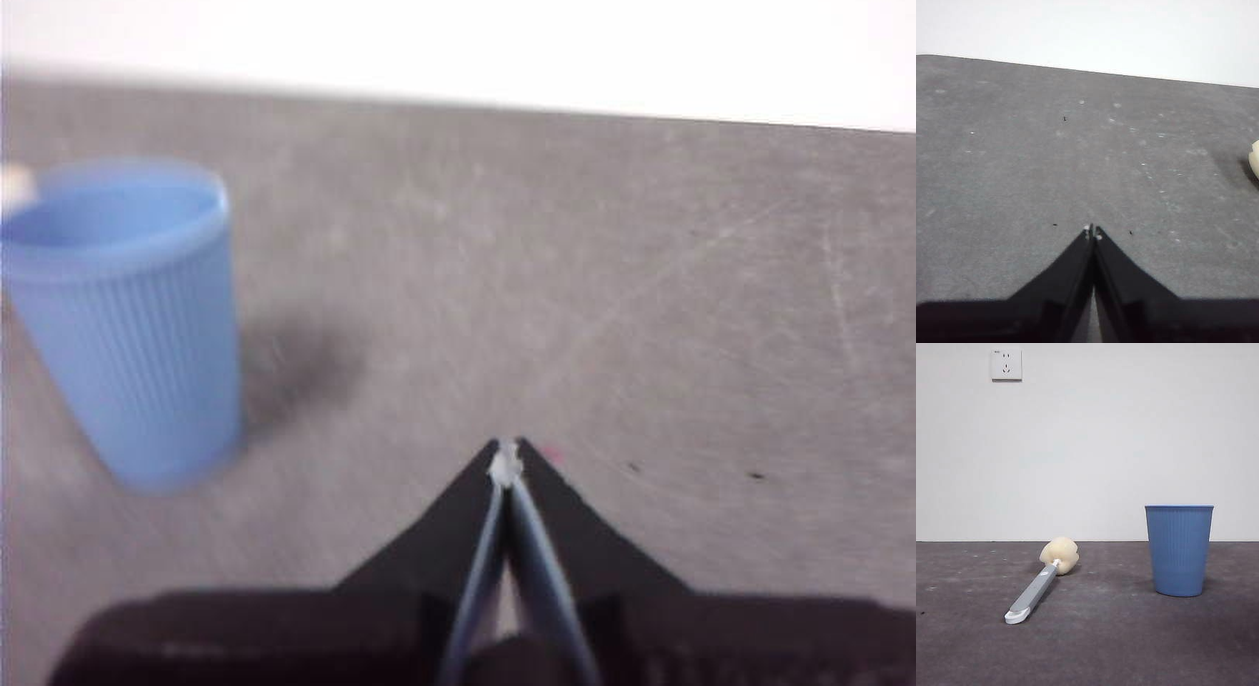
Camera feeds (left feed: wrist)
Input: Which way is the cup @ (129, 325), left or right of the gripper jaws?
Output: left
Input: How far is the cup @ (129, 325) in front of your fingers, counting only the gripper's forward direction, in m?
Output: 0.105
